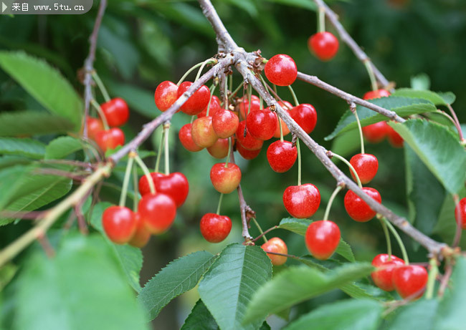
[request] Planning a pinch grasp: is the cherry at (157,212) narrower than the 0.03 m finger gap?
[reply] yep
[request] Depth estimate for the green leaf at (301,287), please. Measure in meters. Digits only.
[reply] 0.300
